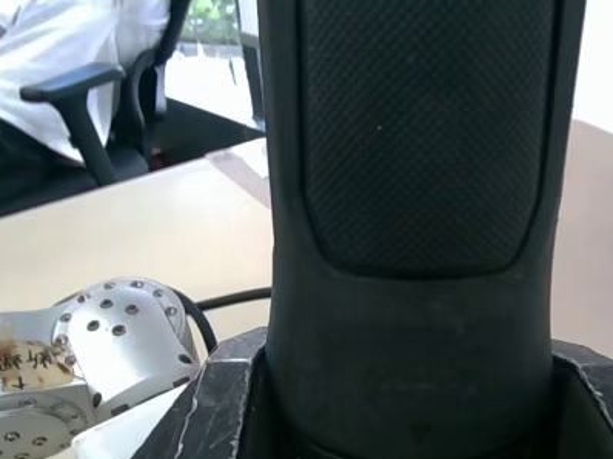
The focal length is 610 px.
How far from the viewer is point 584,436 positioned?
0.067 m

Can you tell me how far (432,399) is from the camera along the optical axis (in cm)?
6.6

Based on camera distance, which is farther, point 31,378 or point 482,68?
point 31,378

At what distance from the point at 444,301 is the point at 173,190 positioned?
59.9 centimetres

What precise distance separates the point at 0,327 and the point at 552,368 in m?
0.244

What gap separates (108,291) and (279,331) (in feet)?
0.661

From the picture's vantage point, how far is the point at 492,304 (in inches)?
2.50

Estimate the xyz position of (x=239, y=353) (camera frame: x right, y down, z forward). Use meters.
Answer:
(-0.009, 0.017, 0.081)

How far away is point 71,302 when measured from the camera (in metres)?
0.256

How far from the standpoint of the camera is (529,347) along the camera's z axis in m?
0.068

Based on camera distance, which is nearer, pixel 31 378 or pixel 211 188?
pixel 31 378

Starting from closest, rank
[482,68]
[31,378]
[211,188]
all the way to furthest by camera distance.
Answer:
1. [482,68]
2. [31,378]
3. [211,188]

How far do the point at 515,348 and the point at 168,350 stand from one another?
0.190 metres

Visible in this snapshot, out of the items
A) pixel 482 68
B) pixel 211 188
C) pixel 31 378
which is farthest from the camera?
pixel 211 188

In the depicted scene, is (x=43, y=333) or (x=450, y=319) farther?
(x=43, y=333)

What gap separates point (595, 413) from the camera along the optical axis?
0.065 metres

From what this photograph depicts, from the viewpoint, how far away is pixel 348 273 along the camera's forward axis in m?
0.063

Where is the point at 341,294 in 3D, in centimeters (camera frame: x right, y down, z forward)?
(0.4, 0.7, 6.4)

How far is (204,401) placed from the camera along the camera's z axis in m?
0.070

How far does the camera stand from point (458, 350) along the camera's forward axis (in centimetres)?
6.5

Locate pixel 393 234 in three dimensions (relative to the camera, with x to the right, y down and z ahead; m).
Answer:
(0.009, 0.001, 0.061)
